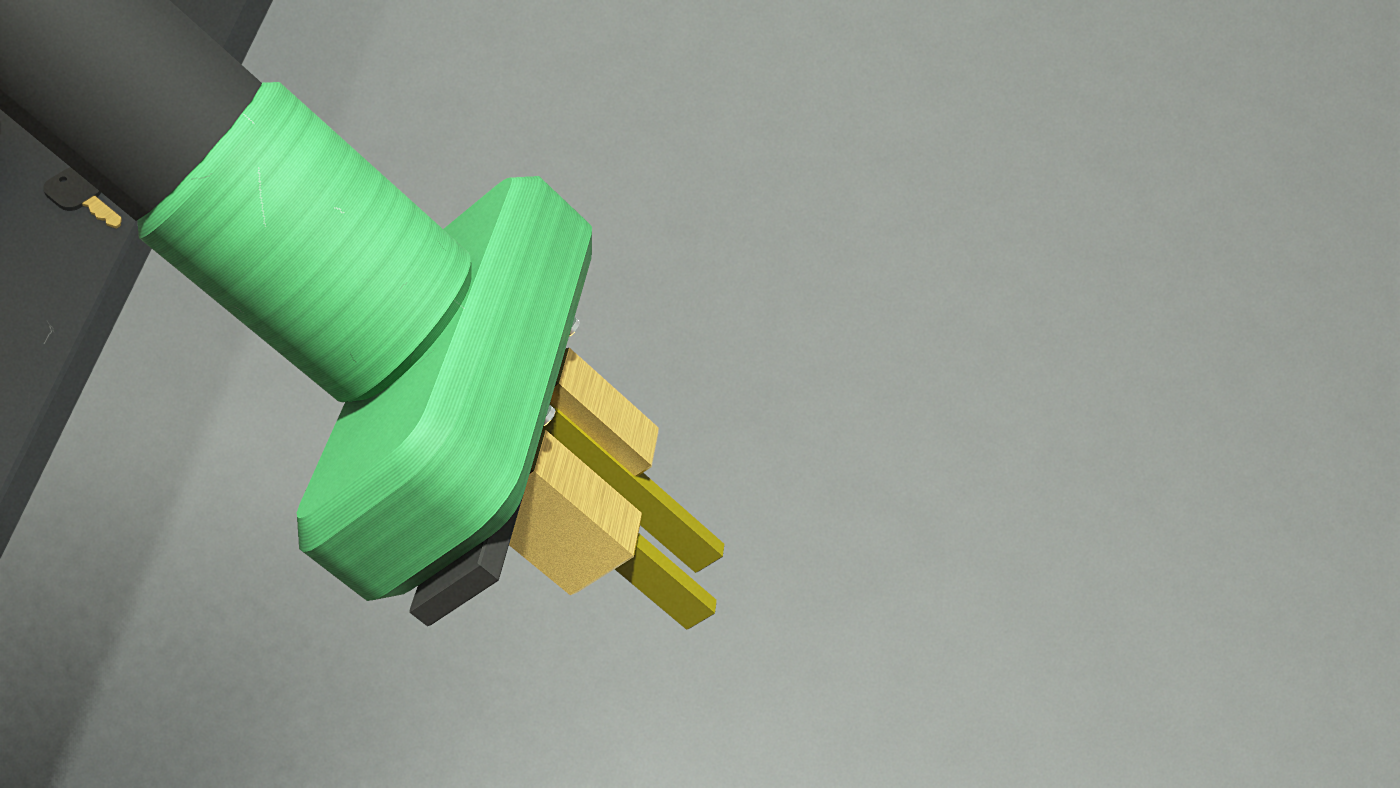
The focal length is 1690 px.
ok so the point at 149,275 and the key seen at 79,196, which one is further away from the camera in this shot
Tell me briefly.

It would be the point at 149,275.

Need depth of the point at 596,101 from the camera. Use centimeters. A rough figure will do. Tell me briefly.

Looks like 221 centimetres.

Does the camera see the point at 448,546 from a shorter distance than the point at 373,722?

Yep

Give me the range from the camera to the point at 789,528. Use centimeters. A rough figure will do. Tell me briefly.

Roughly 185 centimetres from the viewpoint.

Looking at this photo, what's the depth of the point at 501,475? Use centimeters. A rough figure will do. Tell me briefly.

34 centimetres from the camera.

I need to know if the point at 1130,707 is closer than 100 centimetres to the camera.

Nope

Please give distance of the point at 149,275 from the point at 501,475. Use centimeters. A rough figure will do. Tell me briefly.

About 174 centimetres apart.

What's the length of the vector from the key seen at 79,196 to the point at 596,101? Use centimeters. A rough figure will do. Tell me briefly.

Around 138 centimetres.

